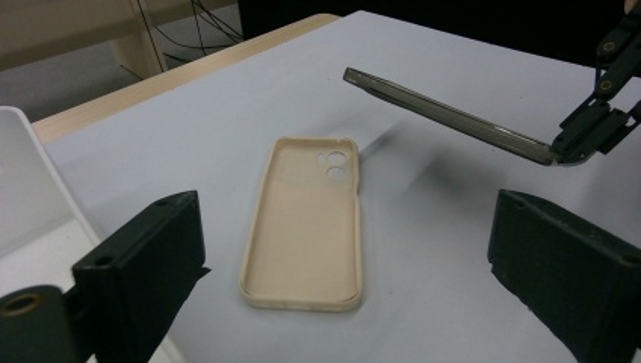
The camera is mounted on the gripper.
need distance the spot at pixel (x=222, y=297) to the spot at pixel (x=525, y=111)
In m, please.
around 0.372 metres
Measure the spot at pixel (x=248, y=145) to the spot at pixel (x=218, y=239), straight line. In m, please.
around 0.115 metres
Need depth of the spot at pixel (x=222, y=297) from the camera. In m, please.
around 0.216 metres
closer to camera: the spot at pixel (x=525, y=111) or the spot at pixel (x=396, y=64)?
the spot at pixel (x=525, y=111)
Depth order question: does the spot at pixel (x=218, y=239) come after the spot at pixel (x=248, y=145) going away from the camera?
no
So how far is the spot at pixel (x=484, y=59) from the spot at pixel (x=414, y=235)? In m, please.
around 0.342 metres
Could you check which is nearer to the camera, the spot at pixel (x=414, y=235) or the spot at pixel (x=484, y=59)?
the spot at pixel (x=414, y=235)
